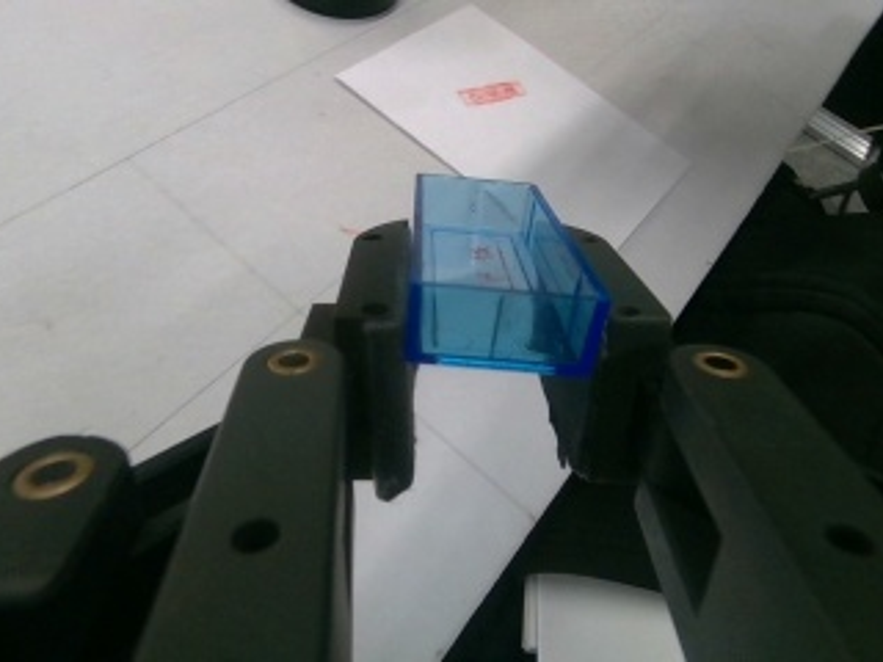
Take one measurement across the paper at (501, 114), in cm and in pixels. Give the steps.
Real size ≈ 14.6 cm
Edge pixels: (402, 42), (643, 217)
Apparent size = √((643 - 402)² + (217 - 42)²) = 298 px
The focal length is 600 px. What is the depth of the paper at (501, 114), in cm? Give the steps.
Depth = focal length · real size / apparent size = 600 · 14.6 / 298 = 29.4 cm
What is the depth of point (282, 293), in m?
0.214
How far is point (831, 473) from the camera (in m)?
0.061
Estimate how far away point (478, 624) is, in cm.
18.3
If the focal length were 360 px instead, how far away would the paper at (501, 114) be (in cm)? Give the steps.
Depth = focal length · real size / apparent size = 360 · 14.6 / 298 = 17.6 cm
